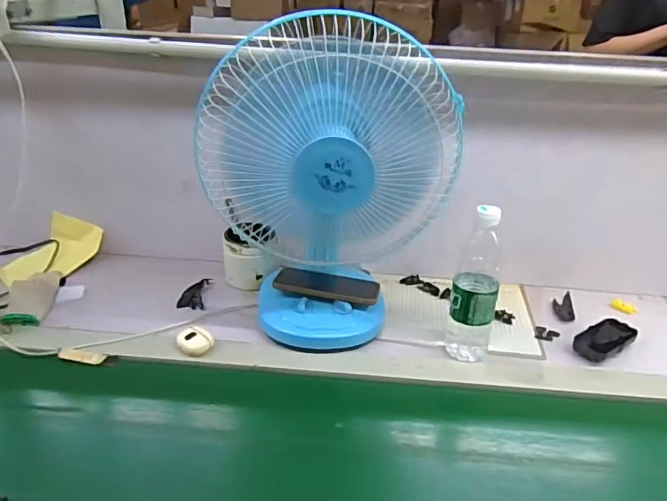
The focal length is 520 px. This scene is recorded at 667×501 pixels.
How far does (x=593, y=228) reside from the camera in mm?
903

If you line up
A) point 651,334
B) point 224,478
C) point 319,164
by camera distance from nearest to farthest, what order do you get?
point 319,164 < point 651,334 < point 224,478

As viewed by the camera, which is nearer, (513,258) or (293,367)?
(293,367)

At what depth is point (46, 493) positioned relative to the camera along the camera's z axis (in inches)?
35.45

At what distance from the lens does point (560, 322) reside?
83.9 centimetres

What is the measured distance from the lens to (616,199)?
877mm

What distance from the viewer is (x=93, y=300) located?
0.89m

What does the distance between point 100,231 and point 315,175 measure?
59.3 centimetres

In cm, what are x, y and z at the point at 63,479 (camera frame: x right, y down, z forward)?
(-47.5, 40.4, 91.7)

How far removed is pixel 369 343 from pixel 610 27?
4.373 feet

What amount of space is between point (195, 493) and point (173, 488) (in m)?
0.04

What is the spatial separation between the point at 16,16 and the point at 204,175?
1.599ft

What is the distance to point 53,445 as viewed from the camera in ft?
2.94

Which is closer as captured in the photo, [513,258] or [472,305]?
[472,305]

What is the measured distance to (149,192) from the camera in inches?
39.96

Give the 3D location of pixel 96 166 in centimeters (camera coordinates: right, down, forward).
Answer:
(-44.3, -15.7, 97.3)

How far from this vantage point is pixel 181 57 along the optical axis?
2.758ft

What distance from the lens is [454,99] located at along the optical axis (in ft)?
2.03

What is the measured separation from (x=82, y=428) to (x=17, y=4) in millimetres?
729

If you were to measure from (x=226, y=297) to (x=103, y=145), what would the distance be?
1.209ft

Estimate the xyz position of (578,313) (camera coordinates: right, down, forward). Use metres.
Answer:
(0.415, 0.107, 0.862)

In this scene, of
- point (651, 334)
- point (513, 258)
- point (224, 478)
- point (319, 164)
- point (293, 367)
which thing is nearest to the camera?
point (319, 164)
